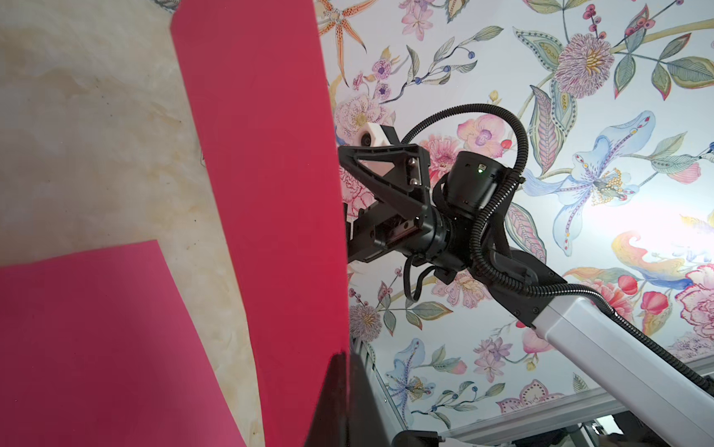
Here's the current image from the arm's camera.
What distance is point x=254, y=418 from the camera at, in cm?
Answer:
Approx. 32.1 centimeters
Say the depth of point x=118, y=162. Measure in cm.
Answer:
Approx. 28.9 centimeters
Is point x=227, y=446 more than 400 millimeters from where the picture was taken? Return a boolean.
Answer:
False
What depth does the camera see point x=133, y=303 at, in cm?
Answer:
Approx. 24.8 centimeters
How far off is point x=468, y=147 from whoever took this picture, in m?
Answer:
Approx. 0.571 meters
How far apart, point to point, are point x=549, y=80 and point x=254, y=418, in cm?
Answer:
Approx. 69.0 centimeters
